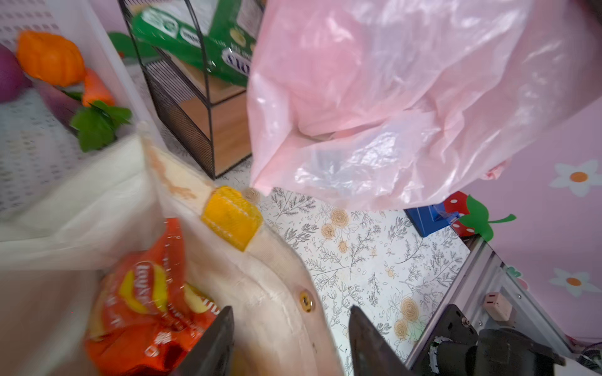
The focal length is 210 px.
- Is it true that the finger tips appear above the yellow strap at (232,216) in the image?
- No.
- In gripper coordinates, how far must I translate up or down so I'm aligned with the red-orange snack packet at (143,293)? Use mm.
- Down by 35 mm.
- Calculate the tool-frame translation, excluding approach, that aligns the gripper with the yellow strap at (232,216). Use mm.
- Left by 42 mm / up by 7 mm.
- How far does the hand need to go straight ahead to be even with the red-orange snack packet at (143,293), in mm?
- Approximately 44 mm.
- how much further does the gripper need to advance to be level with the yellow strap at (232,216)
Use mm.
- Approximately 71 mm.
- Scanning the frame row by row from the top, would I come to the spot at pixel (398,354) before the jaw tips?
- No.
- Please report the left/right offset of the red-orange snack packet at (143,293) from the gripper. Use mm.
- Left by 103 mm.
